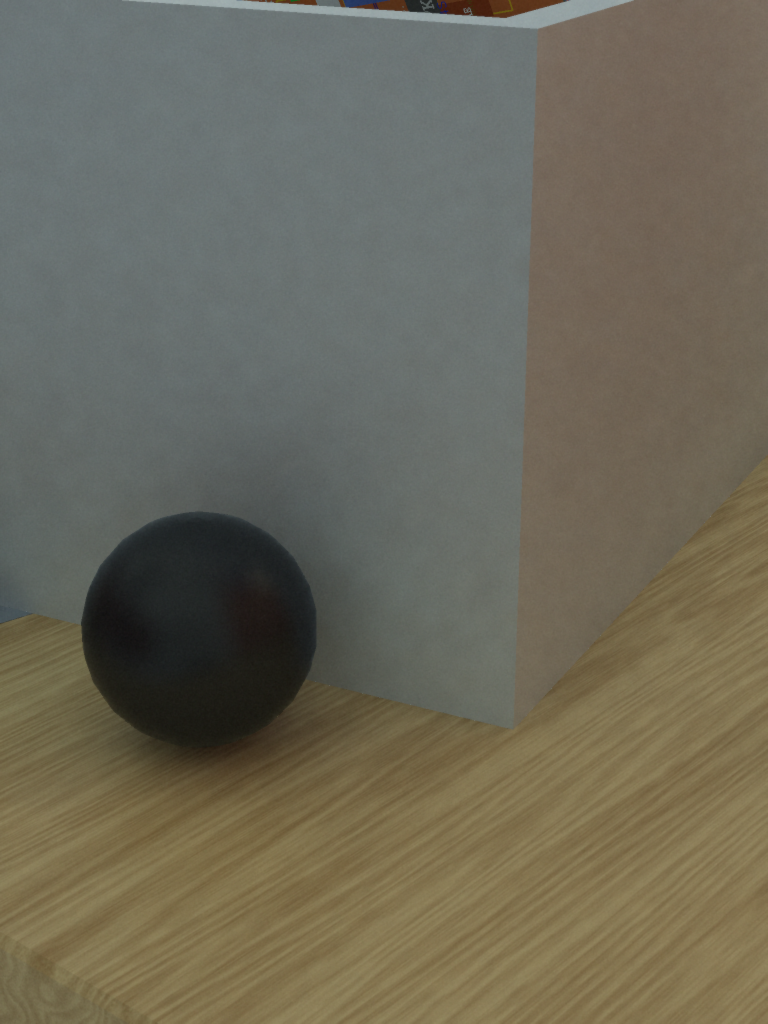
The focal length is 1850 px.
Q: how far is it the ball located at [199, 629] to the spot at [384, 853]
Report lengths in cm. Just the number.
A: 6.5
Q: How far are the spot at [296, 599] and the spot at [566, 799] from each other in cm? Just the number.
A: 7.8
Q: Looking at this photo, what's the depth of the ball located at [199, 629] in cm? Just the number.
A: 41.9
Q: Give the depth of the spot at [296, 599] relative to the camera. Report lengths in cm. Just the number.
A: 43.4
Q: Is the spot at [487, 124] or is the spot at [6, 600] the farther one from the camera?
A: spot at [6, 600]
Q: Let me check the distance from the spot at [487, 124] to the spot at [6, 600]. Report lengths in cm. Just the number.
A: 20.6
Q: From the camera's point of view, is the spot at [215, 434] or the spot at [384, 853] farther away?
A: spot at [215, 434]
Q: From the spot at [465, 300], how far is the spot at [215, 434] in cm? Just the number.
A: 8.2
